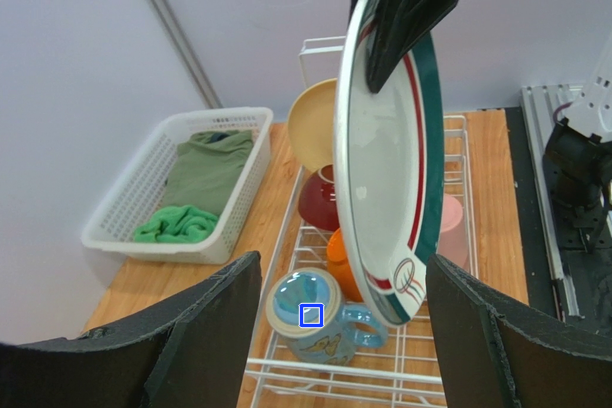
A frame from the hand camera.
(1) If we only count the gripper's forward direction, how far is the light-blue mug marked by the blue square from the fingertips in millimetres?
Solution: 95 mm
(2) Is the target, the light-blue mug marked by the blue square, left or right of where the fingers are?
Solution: left
